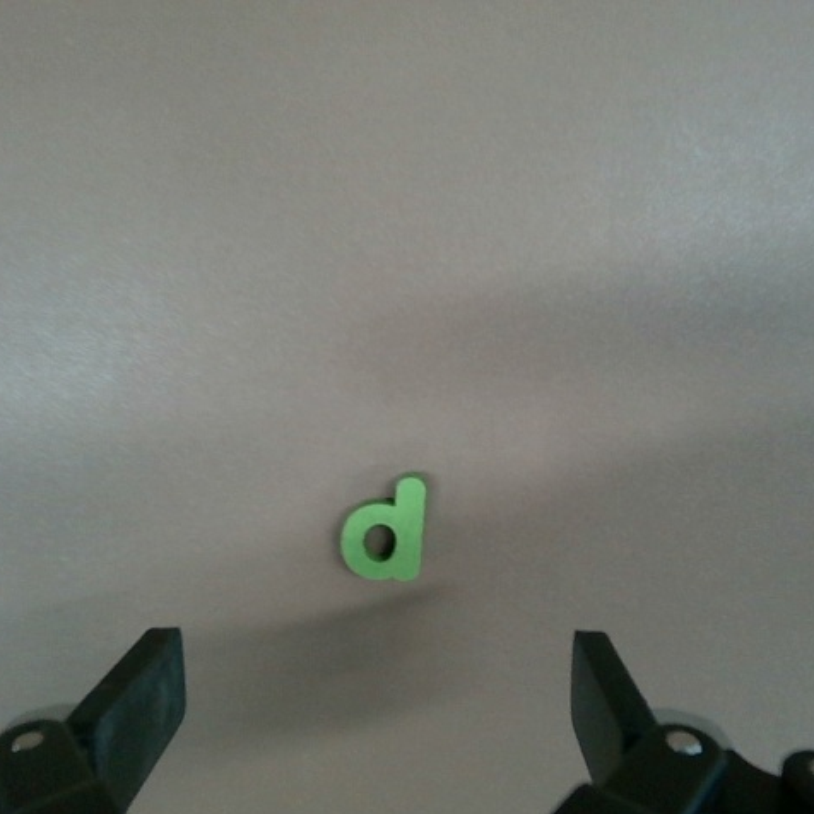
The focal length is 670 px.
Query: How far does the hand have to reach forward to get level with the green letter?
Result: Roughly 0.04 meters
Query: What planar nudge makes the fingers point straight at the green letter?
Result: 0.01 meters to the right and 0.03 meters up
